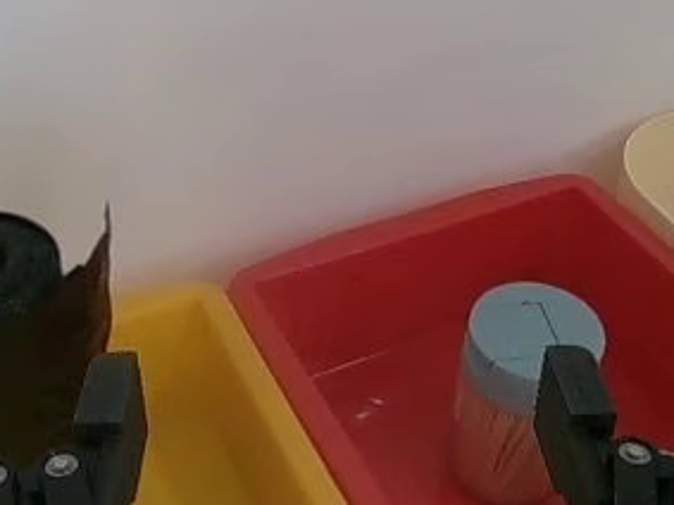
Operator: Depth estimate for point (79, 308), please. Answer in centimetres.
Robot: Close to 24.8 centimetres.
Operator: 20 centimetres — is point (482, 98) closer than that to the camera? Return a boolean.
Robot: false
Operator: How far is point (341, 163) located from point (482, 98)? Answer in centimetres.
Robot: They're about 7.0 centimetres apart.
Operator: Point (258, 134): more than 24 centimetres from the lens or not? Return a boolean.
Robot: true
